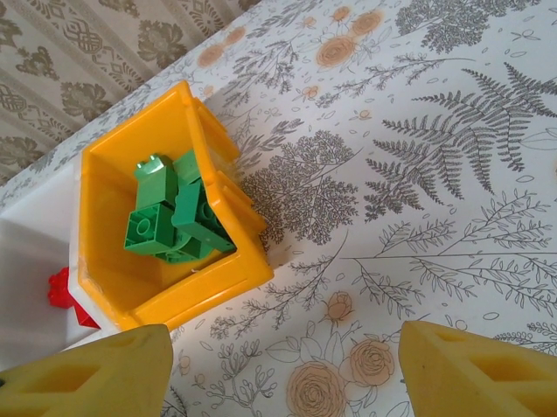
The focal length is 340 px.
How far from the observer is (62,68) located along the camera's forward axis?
454 mm

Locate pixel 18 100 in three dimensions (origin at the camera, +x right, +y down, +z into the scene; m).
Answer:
(-0.358, -0.148, 0.469)

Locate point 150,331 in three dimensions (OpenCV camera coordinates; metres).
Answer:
(-0.032, 0.031, 0.084)

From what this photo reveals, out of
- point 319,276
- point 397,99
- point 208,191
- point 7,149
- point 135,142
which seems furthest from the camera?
point 7,149

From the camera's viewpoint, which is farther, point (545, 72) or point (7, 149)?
point (7, 149)

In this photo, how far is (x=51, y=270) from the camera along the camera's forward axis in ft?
1.17

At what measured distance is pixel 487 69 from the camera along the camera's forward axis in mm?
258

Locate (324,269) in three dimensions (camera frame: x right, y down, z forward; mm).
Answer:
(33, 44, 246)

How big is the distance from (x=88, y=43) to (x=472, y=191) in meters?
0.48

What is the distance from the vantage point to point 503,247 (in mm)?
202

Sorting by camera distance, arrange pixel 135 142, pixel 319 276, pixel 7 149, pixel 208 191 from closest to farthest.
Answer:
pixel 208 191 → pixel 319 276 → pixel 135 142 → pixel 7 149

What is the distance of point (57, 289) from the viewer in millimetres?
333

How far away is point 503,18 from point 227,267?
0.29 meters

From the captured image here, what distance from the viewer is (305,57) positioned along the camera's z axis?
0.36 meters

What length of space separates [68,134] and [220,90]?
288 millimetres

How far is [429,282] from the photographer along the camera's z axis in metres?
0.21

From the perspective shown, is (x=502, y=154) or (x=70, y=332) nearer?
(x=502, y=154)

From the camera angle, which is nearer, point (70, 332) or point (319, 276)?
point (319, 276)

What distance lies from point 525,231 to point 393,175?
0.09 m

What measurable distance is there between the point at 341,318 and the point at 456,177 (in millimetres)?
125

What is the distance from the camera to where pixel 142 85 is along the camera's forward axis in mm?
487

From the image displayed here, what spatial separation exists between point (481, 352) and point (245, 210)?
183 millimetres

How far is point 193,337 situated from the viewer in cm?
26.9
